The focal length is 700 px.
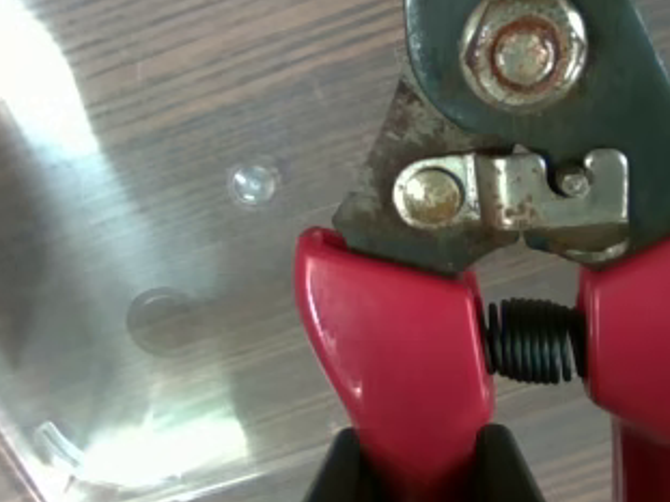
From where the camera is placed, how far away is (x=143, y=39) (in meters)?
0.157

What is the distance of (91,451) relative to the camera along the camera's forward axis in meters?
0.200

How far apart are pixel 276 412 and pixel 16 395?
6.6 cm

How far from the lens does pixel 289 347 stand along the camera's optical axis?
0.185 metres

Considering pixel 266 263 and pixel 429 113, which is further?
pixel 266 263

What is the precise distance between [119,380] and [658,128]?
0.157 metres

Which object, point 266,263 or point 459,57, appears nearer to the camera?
point 459,57

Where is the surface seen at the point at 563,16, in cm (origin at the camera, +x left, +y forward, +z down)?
(-2.3, 6.8, -2.4)

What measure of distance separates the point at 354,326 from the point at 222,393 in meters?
0.118

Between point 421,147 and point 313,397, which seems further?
point 313,397

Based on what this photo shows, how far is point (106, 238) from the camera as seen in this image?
0.175 metres

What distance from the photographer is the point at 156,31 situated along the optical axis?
6.16 inches

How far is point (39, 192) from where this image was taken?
0.172 metres

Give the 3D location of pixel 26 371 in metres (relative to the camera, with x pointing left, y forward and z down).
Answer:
(0.077, 0.191, 0.030)

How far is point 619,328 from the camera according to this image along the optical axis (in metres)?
0.078

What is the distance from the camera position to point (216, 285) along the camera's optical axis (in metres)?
0.179

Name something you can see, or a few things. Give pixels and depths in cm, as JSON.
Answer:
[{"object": "snips", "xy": [526, 50], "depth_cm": 7.0}]

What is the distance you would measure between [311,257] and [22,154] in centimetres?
11.2
